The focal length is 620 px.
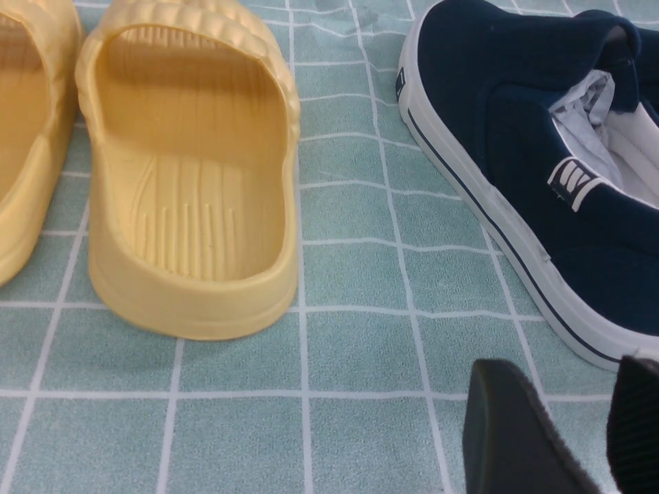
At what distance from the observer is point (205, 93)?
13.13 inches

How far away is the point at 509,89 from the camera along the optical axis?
0.954 ft

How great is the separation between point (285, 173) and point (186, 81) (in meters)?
0.101

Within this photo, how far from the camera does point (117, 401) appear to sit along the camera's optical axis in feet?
0.716

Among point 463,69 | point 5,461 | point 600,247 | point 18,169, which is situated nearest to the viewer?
point 5,461

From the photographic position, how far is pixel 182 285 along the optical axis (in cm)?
21.7

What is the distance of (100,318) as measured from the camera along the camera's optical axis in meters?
0.241

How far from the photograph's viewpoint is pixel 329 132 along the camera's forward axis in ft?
1.134

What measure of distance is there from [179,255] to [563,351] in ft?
0.539

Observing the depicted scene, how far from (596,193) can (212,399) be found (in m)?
0.162

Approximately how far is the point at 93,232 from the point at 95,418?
7.2 cm

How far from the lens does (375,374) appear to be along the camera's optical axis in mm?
239

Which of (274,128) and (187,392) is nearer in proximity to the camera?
(187,392)

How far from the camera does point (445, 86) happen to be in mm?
322

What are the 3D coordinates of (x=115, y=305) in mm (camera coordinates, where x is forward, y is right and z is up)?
(225, -78, -21)

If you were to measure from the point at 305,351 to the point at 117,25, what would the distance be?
16.1 cm

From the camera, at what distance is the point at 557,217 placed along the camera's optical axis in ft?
0.845

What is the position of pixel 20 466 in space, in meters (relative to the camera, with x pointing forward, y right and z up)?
(0.198, -0.099, -0.070)

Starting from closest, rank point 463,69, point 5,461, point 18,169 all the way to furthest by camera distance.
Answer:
point 5,461
point 18,169
point 463,69

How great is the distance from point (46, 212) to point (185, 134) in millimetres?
75

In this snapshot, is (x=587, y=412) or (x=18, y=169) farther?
(x=18, y=169)

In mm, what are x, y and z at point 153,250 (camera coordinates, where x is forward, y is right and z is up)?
(249, -71, -2)

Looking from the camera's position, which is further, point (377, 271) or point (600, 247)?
point (377, 271)
